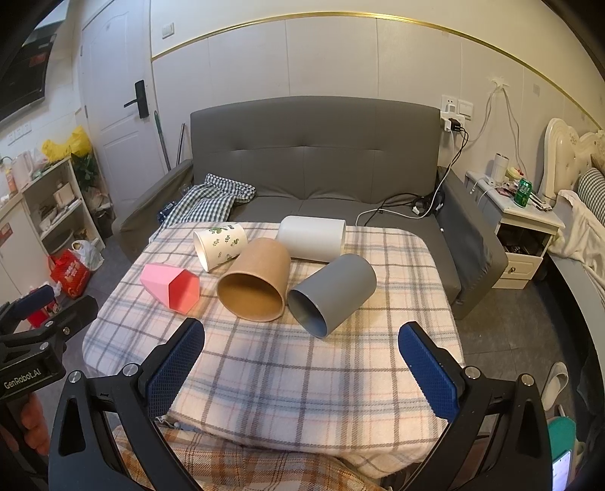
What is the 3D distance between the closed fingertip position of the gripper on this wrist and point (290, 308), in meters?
0.167

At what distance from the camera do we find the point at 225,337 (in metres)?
0.280

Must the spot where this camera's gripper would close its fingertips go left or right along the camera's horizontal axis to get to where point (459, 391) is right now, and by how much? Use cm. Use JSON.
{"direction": "right", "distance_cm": 5.1}

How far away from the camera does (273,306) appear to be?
0.311 m

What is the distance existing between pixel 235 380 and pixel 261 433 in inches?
2.79

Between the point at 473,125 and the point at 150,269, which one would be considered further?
the point at 473,125

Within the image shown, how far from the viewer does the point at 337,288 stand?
0.257 meters

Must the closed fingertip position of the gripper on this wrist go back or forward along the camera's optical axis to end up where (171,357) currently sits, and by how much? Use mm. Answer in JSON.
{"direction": "back", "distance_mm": 57}

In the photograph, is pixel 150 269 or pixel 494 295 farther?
pixel 494 295

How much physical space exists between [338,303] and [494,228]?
34.83 inches

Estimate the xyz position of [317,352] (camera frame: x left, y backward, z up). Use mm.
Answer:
(-17, -262, -118)

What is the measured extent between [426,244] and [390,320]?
21.68 inches

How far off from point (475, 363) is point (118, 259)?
206.7 cm

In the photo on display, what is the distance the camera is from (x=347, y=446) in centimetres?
17.0

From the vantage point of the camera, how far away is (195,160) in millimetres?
1013

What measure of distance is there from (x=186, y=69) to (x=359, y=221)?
1.159 m

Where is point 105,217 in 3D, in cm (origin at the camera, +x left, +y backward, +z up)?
(167.9, -144.6, 30.9)

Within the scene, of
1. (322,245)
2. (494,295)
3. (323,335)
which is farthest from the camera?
(494,295)

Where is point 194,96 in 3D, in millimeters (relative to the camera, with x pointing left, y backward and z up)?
(557, -905, 811)

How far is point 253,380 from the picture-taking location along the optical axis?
0.233m

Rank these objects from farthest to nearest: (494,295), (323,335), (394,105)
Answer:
(494,295)
(394,105)
(323,335)

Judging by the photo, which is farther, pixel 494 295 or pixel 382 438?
pixel 494 295

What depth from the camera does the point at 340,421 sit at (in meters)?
0.193

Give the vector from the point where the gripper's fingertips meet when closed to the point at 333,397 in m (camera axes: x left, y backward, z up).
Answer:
(-0.032, -0.086, -0.118)

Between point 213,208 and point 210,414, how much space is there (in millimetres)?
780

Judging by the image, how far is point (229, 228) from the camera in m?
0.376

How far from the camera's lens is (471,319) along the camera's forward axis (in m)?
0.788
